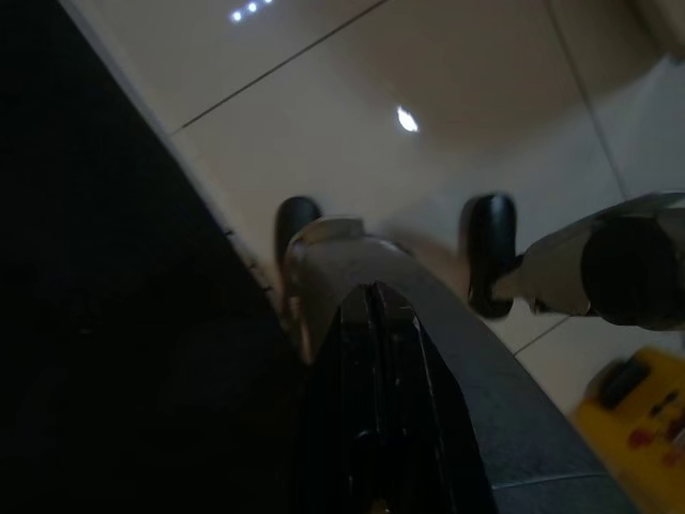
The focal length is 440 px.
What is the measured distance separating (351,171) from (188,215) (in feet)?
0.723

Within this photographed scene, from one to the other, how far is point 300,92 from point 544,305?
39.5 cm

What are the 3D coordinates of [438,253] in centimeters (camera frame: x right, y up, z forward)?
(13.6, 0.6, 64.6)

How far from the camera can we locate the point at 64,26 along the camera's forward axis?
49.2 centimetres

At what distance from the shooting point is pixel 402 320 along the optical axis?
8.7cm

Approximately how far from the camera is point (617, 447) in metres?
0.629

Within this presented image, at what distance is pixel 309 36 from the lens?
558 mm

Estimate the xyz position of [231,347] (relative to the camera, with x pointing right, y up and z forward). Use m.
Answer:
(-0.153, -0.121, 0.584)

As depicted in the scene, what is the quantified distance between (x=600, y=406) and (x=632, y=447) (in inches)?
3.28

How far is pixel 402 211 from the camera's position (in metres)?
0.623

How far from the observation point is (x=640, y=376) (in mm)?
669

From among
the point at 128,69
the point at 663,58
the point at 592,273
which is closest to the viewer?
the point at 592,273

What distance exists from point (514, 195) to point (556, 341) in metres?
0.246

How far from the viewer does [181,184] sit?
1.792ft

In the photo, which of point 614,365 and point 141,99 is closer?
point 141,99

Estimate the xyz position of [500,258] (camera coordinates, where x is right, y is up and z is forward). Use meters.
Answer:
(0.218, -0.002, 0.617)

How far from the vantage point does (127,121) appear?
0.522 metres

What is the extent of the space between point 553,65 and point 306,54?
1.191 feet

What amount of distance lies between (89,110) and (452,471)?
23.01 inches

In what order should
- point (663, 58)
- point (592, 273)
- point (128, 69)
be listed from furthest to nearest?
point (663, 58)
point (128, 69)
point (592, 273)

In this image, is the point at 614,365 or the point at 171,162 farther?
the point at 614,365

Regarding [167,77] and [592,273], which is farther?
[167,77]

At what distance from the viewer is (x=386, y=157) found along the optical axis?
60.4cm
